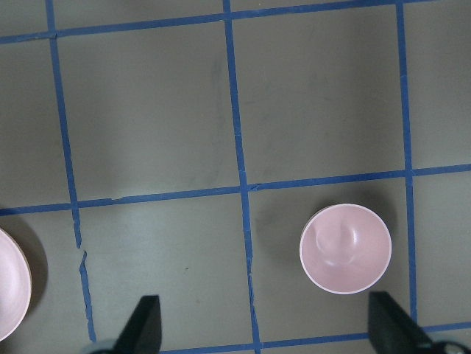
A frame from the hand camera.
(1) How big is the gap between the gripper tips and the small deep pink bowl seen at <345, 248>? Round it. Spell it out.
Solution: thirty-six centimetres
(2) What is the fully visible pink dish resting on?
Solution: A flat greyish surface marked with tape
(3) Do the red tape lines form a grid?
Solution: The tape lines do form a grid, but they are blue, not red.
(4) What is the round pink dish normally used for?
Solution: Holding food
